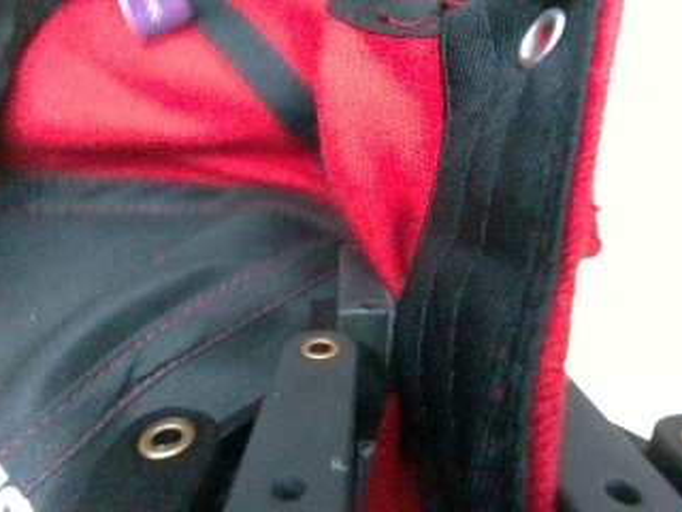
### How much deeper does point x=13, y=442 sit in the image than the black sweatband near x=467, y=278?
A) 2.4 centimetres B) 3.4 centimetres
A) 2.4 centimetres

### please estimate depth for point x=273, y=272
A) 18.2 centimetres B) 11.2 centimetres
B) 11.2 centimetres

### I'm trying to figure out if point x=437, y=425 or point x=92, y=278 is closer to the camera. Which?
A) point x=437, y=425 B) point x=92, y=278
A) point x=437, y=425

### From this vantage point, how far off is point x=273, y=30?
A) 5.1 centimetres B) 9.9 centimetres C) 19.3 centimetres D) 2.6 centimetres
B) 9.9 centimetres

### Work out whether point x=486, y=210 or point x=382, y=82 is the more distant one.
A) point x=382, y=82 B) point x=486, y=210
A) point x=382, y=82

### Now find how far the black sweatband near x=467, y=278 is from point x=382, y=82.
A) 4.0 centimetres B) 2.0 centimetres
A) 4.0 centimetres

